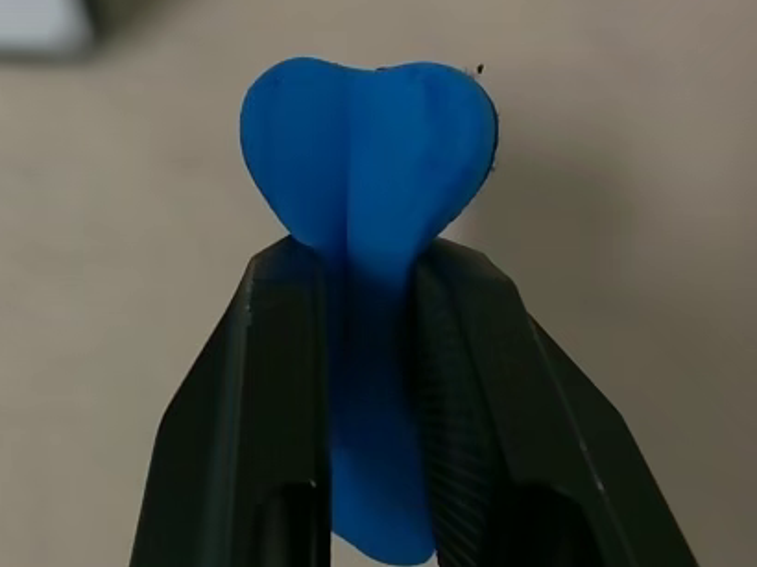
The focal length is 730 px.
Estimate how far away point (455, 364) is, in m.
0.070
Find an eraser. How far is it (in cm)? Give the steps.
Position in the image: (372, 156)
Edge pixels: (350, 540), (371, 69)
Apparent size = √((371 − 350)² + (540 − 69)²) = 471 px
True size ≈ 5.9 cm
Distance from the camera = focal length × true size / apparent size = 730 × 5.9 / 471 = 9.1 cm
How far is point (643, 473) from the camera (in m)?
0.062
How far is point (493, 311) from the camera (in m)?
0.074
